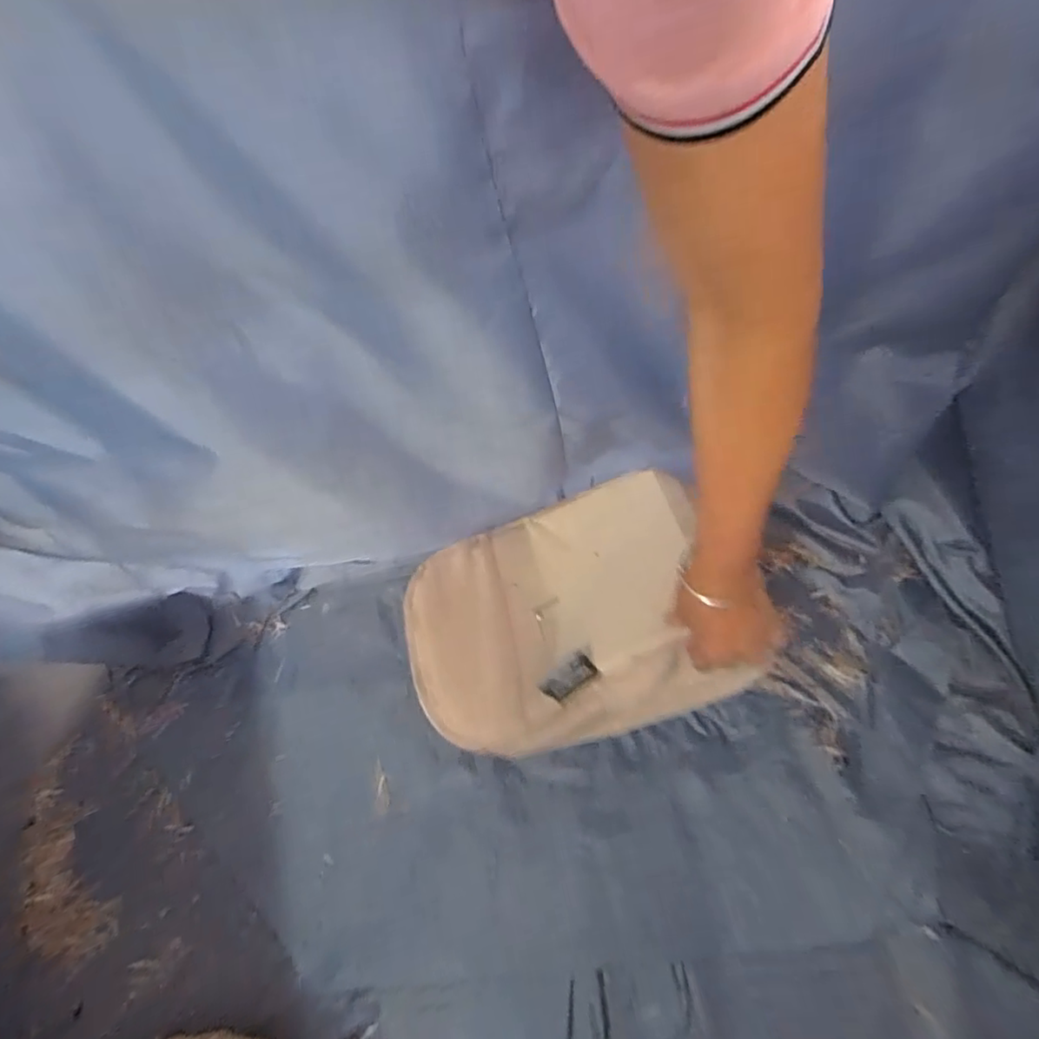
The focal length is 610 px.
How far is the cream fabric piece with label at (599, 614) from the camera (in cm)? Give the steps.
Edge pixels: (404, 637), (695, 519)
Physical size ≈ 34.9 cm
Apparent size = √((695 − 404)² + (637 − 519)²) = 314 px
Distance from the camera = focal length × physical size / apparent size = 610 × 34.9 / 314 = 67.8 cm
